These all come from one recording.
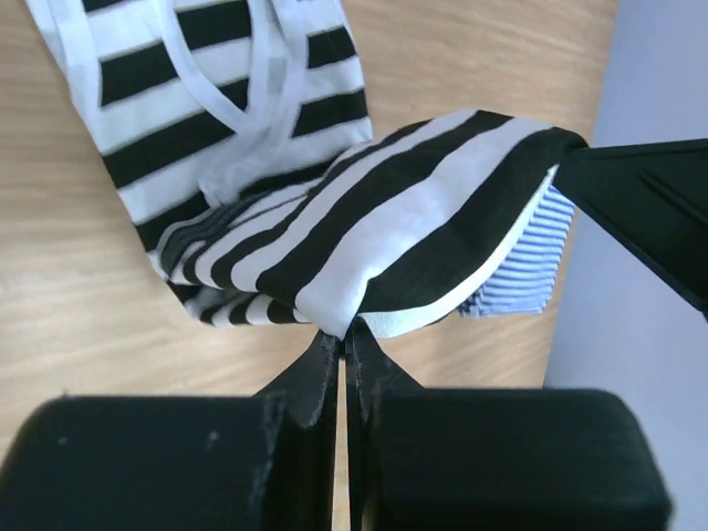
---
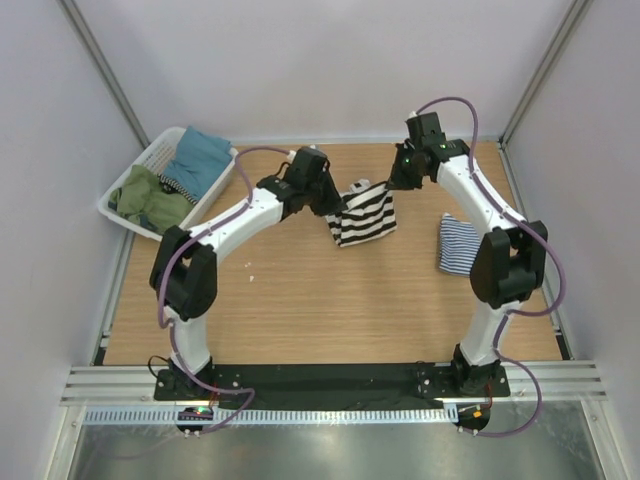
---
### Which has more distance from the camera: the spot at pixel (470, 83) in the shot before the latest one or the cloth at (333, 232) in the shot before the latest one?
the spot at pixel (470, 83) in the shot before the latest one

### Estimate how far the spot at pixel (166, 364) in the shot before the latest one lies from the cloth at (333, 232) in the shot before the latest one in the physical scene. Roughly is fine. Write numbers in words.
seven inches

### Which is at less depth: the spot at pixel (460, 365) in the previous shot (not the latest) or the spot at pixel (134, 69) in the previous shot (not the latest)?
the spot at pixel (134, 69) in the previous shot (not the latest)

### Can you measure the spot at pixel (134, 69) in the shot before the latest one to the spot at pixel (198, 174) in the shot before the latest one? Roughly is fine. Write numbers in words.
two inches

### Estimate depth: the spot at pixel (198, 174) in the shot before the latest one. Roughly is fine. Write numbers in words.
ten inches

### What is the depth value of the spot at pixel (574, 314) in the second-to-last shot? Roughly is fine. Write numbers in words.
twenty-six inches

